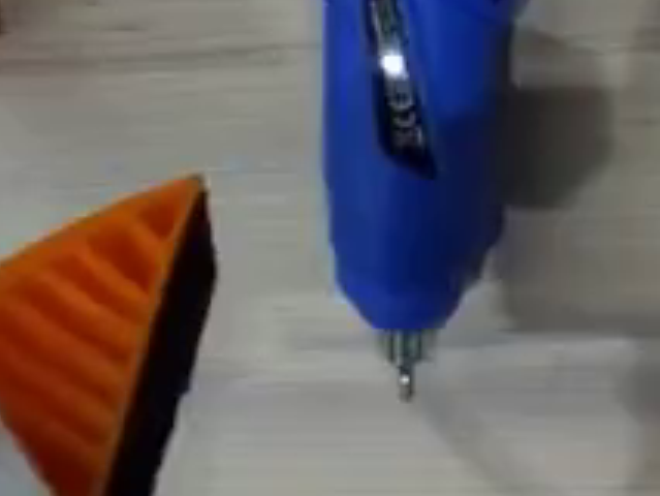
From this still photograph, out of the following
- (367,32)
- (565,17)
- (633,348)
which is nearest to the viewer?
(367,32)

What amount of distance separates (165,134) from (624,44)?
141 mm

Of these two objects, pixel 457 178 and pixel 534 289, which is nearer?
pixel 457 178

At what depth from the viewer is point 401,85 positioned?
292mm

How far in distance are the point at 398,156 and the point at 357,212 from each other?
2.0cm

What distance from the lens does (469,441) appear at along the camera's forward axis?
14.22 inches

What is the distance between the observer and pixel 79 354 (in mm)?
153

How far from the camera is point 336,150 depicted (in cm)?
30.6

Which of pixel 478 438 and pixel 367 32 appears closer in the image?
pixel 367 32

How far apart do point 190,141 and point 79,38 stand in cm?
4.5

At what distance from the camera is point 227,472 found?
1.247ft

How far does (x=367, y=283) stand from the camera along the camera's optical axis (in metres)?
0.31

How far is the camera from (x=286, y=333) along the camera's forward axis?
0.36 meters

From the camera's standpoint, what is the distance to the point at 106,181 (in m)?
0.36

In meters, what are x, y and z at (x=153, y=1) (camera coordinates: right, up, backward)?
(-0.052, 0.074, -0.343)

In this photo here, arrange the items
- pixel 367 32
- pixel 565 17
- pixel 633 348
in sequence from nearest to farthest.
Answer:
pixel 367 32, pixel 565 17, pixel 633 348

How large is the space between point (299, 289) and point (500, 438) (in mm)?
79

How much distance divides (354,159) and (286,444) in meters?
0.11

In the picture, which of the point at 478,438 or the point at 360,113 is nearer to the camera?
the point at 360,113

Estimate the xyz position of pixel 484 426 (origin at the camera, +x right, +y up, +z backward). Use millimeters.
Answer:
(49, -56, -359)

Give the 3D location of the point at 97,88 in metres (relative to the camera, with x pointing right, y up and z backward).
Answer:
(-0.070, 0.049, -0.353)

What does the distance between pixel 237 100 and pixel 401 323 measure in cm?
8.7

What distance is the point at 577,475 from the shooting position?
35.7cm
